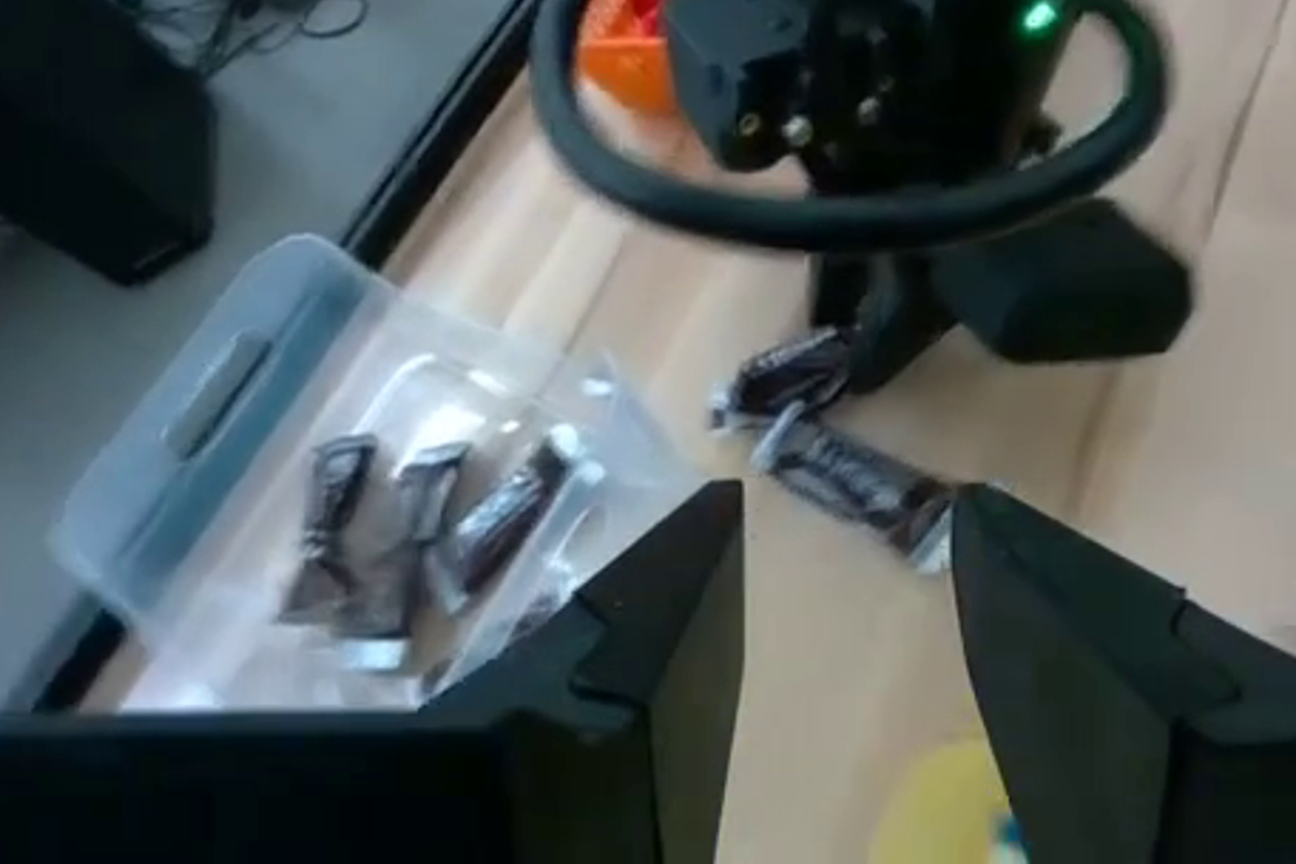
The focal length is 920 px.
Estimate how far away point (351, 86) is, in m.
2.463
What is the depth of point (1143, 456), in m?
0.279
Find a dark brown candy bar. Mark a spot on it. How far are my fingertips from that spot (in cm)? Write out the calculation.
Where the fingertips would meet: pixel (852, 522), depth ≈ 11.0 cm
Dark brown candy bar: pixel (862, 484), depth ≈ 29.4 cm
Ahead = object depth - fingertip depth = 29.4 - 11.0 = 18.4 cm
Right of the fingertips ≈ 2.0 cm
Down from the fingertips ≈ 2.0 cm
Total distance = √(ahead² + right² + down²) = √(18.4² + 2.0² + 2.0²) = 18.6 cm
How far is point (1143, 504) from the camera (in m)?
0.272
